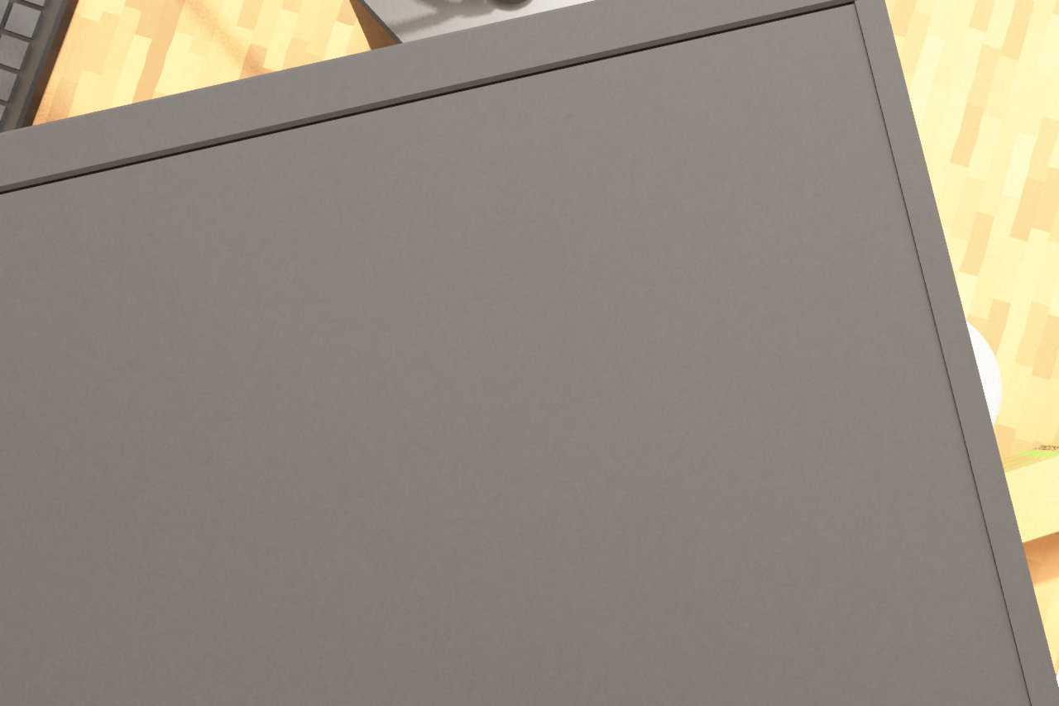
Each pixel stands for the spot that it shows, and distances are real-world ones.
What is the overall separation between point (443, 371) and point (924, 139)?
0.445 metres

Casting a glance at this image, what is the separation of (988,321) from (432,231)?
17.42 inches

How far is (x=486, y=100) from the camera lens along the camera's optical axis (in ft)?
0.814

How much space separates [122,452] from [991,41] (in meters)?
0.543

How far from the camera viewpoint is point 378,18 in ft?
1.641

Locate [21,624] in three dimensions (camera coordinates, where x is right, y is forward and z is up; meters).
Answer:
(-0.117, 0.241, -0.063)

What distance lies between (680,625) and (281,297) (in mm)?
120

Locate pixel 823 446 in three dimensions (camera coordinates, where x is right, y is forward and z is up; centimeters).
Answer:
(6.9, 24.3, -2.2)

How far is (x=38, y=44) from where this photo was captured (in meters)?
0.584

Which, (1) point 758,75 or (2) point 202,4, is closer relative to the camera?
(1) point 758,75

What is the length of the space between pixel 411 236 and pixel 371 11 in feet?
0.959

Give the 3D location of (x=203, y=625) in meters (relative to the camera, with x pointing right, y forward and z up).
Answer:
(-0.075, 0.241, -0.063)

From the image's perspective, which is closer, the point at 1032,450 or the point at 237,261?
the point at 237,261

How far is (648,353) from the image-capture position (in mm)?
244

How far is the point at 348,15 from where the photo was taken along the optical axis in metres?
0.599

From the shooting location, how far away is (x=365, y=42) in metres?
0.598

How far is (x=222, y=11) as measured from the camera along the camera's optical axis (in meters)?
0.600

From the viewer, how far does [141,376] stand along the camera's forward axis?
0.245 metres

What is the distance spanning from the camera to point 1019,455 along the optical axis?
57.2 cm

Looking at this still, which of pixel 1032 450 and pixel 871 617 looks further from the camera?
pixel 1032 450

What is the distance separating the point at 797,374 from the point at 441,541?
9.2 cm
